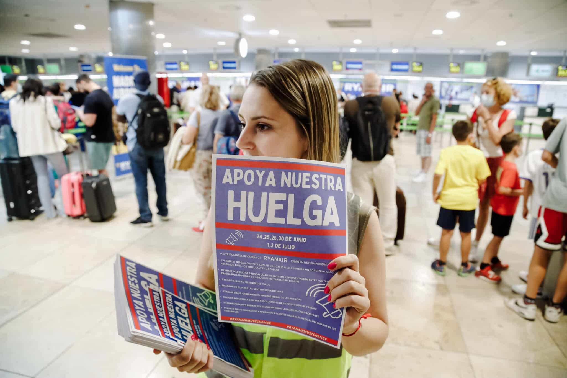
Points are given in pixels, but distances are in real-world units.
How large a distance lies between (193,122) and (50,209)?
92.8 inches

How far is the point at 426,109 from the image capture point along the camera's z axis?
658 cm

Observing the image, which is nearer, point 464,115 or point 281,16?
point 281,16

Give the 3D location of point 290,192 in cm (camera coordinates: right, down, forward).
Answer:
(1, 1, 62)

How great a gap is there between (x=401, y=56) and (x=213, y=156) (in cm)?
1938

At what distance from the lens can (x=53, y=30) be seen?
11.5 metres

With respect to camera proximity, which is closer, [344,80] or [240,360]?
[240,360]

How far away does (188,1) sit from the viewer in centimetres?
702

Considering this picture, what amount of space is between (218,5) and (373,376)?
7704 millimetres

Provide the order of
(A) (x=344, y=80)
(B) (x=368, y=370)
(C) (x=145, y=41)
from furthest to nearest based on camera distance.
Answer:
1. (A) (x=344, y=80)
2. (C) (x=145, y=41)
3. (B) (x=368, y=370)

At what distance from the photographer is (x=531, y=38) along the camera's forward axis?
1130cm

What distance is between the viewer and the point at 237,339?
3.25ft

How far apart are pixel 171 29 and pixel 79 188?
338 inches

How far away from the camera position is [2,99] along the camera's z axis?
4945mm

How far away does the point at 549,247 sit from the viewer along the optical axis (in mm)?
2561

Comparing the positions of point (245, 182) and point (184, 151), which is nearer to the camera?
point (245, 182)

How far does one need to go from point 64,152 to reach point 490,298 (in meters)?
5.08

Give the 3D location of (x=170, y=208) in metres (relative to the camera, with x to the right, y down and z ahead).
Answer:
(-1.66, 0.29, 5.10)

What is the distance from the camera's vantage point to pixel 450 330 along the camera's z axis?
253 centimetres

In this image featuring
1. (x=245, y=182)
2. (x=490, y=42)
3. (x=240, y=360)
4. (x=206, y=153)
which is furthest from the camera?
(x=490, y=42)

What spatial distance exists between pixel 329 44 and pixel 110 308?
1452 centimetres

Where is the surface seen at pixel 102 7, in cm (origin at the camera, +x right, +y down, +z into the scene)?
(-417, -418, 801)

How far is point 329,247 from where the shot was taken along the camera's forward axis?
0.64 metres
